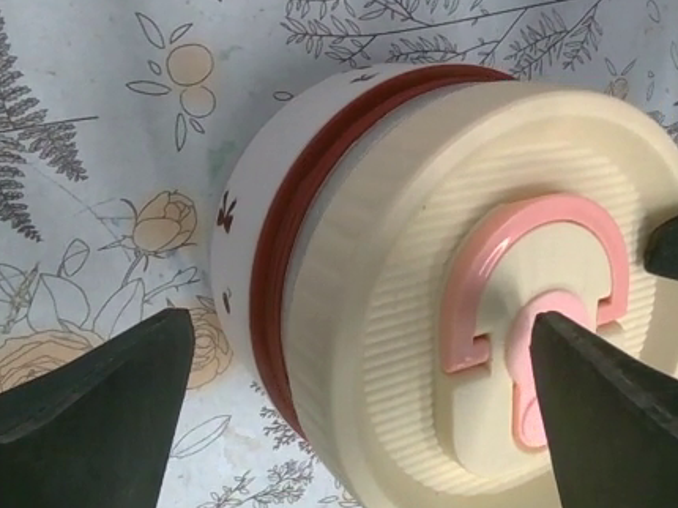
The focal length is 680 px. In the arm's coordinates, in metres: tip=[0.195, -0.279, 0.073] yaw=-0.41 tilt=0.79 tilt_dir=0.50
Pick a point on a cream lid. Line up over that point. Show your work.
Cream lid: at (442, 325)
Going straight down, the gripper lands at: (362, 323)
Offset right in the picture ≈ 0.014 m
Offset up in the picture ≈ 0.000 m
Picture right, in the arm's axes = (cos(yaw), sin(yaw)) = (cos(-0.41), sin(-0.41)) = (0.917, -0.399)
Picture up, in the arm's axes = (-sin(yaw), cos(yaw)) = (0.399, 0.917)
Move = offset right × picture right + offset up × picture up = 0.014 × (0.917, -0.399) + 0.000 × (0.399, 0.917) = (0.013, -0.006) m
New position = tip + move = (0.195, -0.279) + (0.013, -0.006) = (0.208, -0.285) m
Length of the move = √(0.013² + (-0.006)²) = 0.014 m
Lined up to begin with (within 0.02 m)? 0.014 < 0.02, so yes
